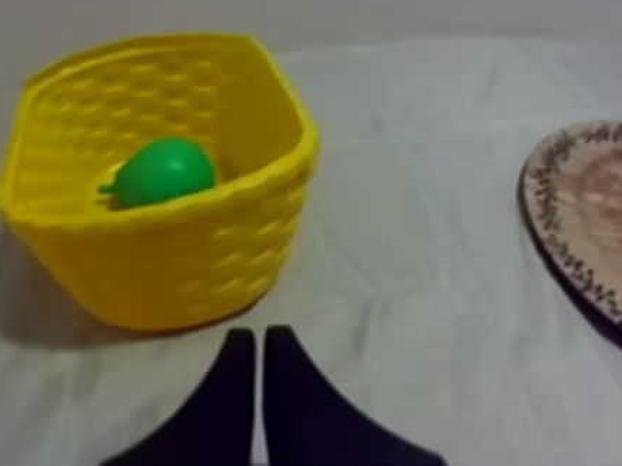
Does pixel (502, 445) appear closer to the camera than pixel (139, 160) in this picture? Yes
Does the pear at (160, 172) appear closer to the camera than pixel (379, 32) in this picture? Yes
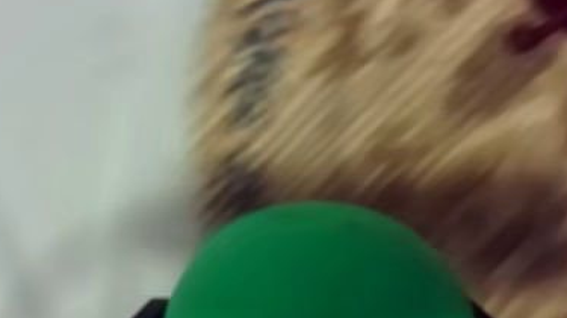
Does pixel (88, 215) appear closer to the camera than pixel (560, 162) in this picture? No
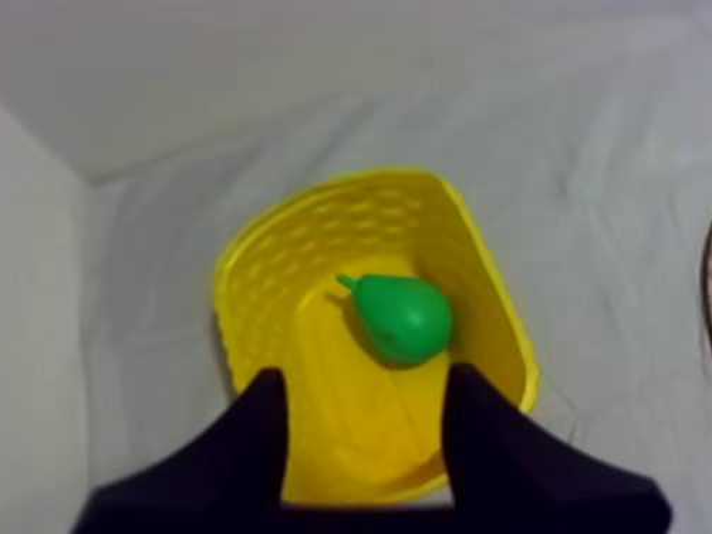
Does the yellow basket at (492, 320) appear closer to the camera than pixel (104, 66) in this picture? Yes
